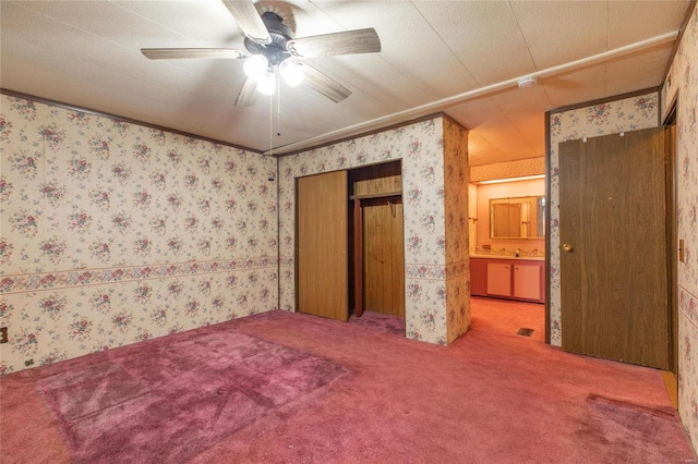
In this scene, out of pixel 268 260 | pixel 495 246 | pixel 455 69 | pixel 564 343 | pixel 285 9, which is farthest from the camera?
pixel 495 246

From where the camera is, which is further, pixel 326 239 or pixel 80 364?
pixel 326 239

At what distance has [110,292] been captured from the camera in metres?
3.33

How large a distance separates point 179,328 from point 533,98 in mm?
4616

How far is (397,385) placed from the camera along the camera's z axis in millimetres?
2488

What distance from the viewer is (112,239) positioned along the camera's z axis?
11.1 ft

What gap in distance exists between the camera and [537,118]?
3.51 meters

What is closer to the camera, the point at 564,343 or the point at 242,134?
the point at 564,343

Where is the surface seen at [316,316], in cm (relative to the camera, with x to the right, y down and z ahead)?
(-47, 124, 466)

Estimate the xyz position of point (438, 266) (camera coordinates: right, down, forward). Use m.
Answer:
(0.97, 0.37, 3.41)

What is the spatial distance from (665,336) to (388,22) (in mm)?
3281

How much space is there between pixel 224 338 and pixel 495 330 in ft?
10.5

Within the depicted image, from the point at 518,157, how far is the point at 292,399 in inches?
196

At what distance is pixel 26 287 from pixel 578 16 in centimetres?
471

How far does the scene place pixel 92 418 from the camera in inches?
80.9

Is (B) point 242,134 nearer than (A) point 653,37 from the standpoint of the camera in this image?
No

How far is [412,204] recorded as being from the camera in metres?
3.61

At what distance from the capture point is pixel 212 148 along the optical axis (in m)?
4.26

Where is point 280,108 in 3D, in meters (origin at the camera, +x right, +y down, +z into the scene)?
(-0.70, -1.26, 3.25)

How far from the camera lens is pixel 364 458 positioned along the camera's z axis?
167 cm

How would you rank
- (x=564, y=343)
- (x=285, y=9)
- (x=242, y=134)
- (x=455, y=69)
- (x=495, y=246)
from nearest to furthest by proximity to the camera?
(x=285, y=9), (x=455, y=69), (x=564, y=343), (x=242, y=134), (x=495, y=246)

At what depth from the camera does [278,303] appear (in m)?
5.11

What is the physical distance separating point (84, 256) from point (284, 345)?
218 cm
